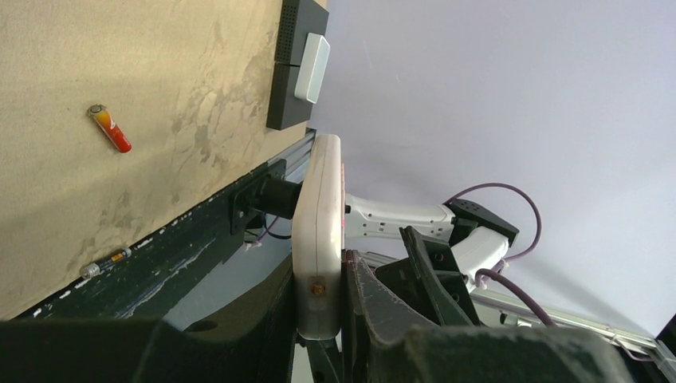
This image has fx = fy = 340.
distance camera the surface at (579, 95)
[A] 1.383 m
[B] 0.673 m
B
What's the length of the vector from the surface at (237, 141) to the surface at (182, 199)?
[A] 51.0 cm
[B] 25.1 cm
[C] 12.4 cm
C
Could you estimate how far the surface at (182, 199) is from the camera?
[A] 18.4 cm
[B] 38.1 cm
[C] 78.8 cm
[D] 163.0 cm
B
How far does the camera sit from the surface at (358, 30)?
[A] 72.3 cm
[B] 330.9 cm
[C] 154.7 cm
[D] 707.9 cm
A
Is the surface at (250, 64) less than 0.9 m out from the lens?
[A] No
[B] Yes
B
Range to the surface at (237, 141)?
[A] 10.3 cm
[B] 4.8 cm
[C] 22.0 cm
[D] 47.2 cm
D
